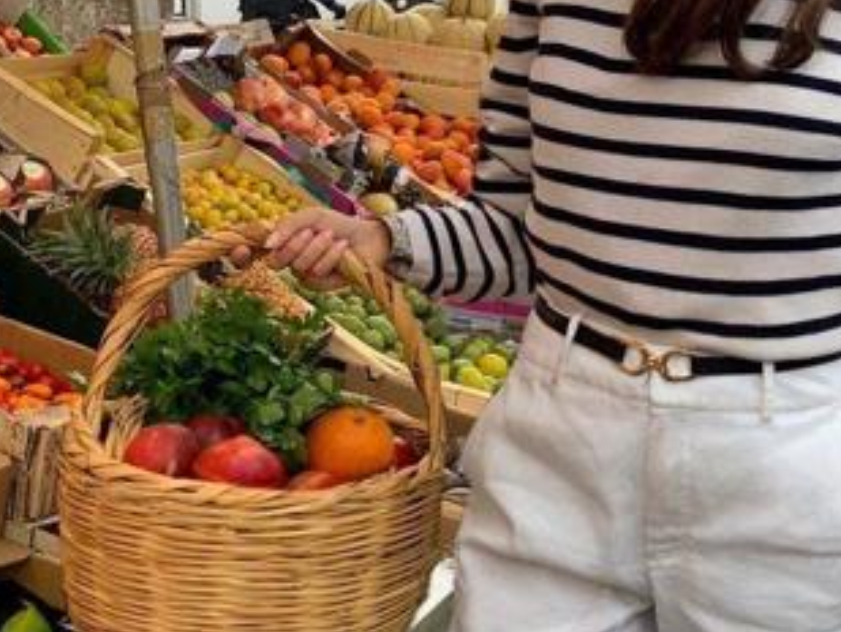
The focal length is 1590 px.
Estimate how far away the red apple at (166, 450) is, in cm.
189.1
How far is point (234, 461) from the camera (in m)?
1.89
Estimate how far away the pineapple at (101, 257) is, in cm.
354.9
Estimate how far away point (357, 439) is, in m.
1.96
